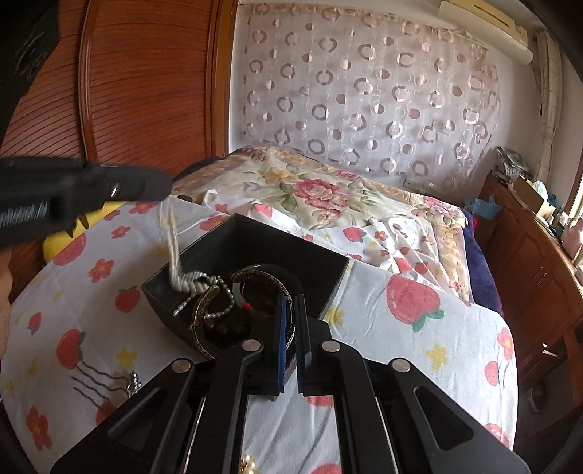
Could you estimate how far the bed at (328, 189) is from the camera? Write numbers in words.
one thousand thirty-two millimetres
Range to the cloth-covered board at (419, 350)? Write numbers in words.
one hundred eighty-three millimetres
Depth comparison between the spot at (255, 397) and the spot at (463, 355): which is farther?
the spot at (463, 355)
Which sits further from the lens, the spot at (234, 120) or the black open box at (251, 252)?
the spot at (234, 120)
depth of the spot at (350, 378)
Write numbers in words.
sixty-one millimetres
